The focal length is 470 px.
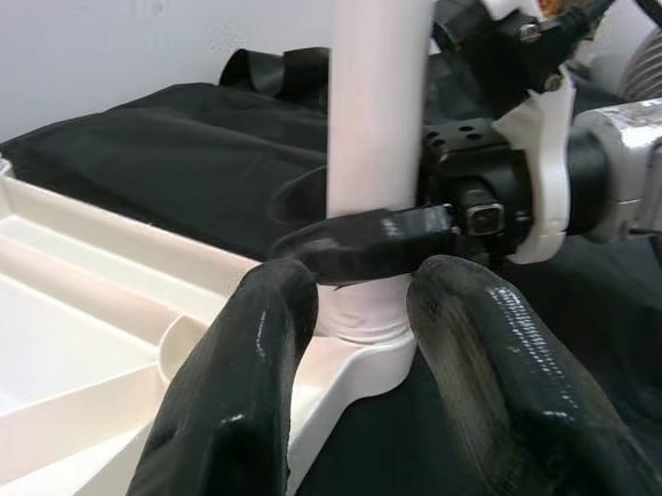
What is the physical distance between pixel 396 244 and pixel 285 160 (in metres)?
0.26

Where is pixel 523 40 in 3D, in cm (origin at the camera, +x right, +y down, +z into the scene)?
(6.3, -6.8, 15.3)

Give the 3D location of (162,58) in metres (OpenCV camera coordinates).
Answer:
(-0.228, -0.257, 0.632)

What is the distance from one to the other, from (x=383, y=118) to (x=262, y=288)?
0.12 metres

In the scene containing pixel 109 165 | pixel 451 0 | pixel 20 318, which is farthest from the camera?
pixel 109 165

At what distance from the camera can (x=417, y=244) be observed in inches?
6.79

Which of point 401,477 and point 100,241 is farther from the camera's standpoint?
point 100,241

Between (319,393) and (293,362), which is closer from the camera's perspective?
(293,362)

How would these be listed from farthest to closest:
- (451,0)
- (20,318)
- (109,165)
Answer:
(109,165) > (20,318) > (451,0)

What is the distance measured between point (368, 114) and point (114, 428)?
165 millimetres

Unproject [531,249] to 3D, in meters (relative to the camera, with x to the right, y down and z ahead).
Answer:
(0.085, 0.001, 0.201)

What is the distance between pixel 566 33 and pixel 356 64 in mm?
70

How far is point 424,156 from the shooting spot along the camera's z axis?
200 mm

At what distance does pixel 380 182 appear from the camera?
0.620ft

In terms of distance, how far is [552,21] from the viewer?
0.502 ft

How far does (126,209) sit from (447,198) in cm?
24.9

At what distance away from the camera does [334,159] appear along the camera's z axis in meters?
0.19

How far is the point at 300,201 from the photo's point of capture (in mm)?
237

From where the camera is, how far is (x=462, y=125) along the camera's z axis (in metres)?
0.20

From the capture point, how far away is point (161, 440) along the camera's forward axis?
6.0 cm

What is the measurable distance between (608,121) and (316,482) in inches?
7.71

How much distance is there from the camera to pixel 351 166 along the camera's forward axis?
189 millimetres
